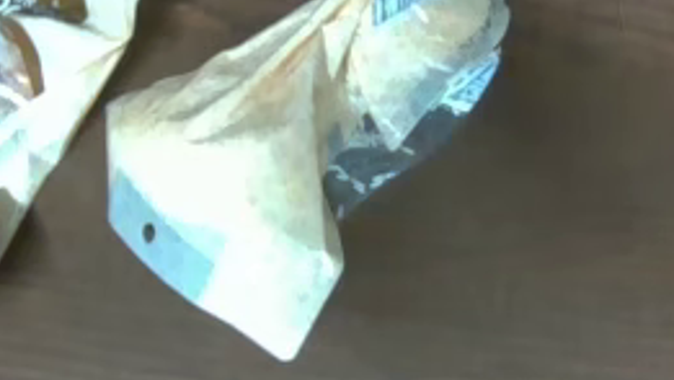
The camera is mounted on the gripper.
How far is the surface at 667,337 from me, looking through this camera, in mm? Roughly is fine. About 351 millimetres
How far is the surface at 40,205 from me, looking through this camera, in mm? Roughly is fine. About 382 millimetres
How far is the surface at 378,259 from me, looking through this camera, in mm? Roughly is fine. About 368 millimetres
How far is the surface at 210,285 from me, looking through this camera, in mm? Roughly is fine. About 327 millimetres
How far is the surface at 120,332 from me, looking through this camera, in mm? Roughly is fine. About 365 millimetres
